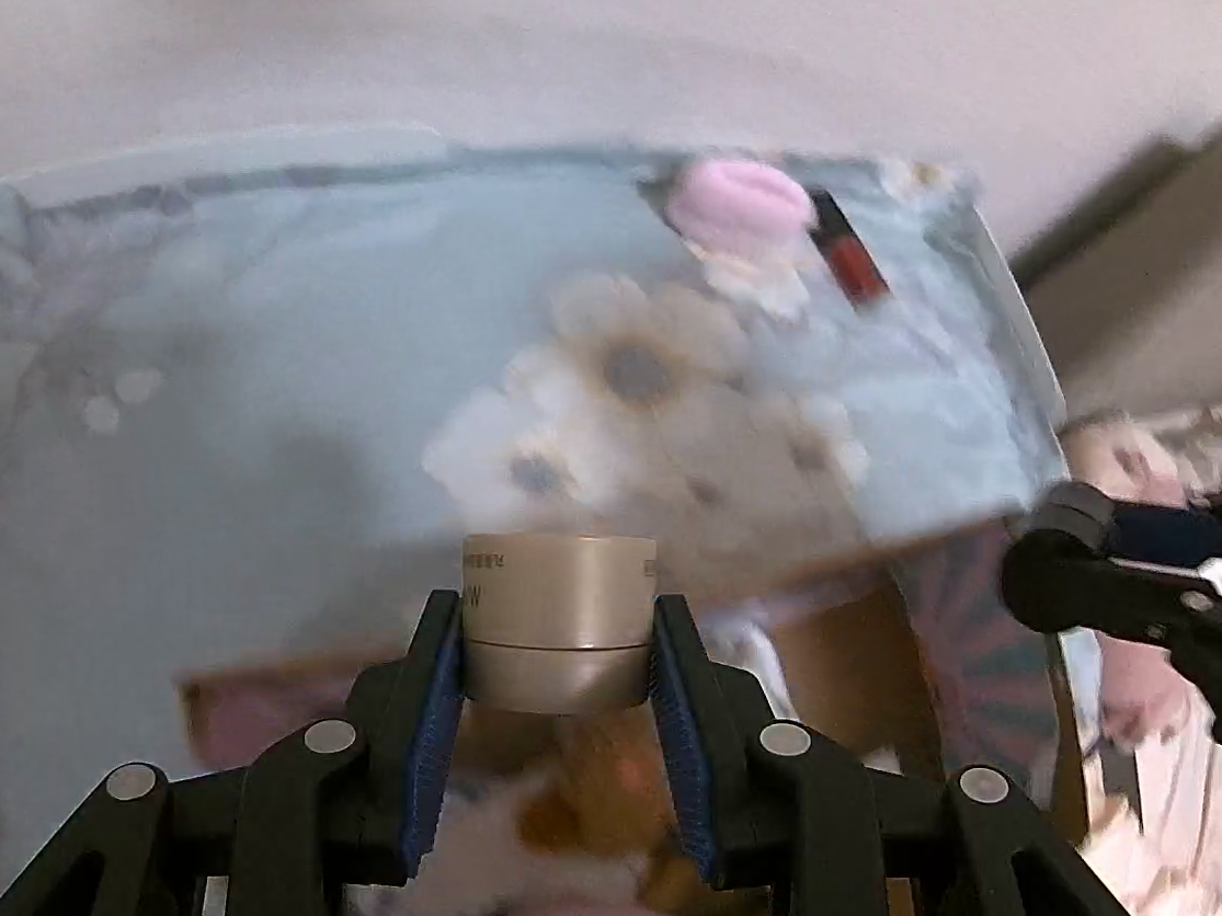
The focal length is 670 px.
Input: If the robot turned its wrist camera as little as possible so that the lipstick ended up dead centre, would it turn right or left?
Output: right
Input: Suppose a robot must pull the lipstick, not push it, so it lines up with the image centre. Which side of the lipstick should the gripper hold, left or right?
Output: left
